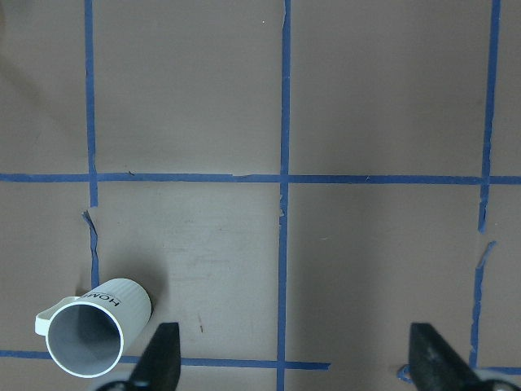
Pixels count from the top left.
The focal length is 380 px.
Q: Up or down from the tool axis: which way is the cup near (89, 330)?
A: You'd move down.
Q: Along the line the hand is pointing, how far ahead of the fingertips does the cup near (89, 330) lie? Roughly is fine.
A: Around 27 cm to go.
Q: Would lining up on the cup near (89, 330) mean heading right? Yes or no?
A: no
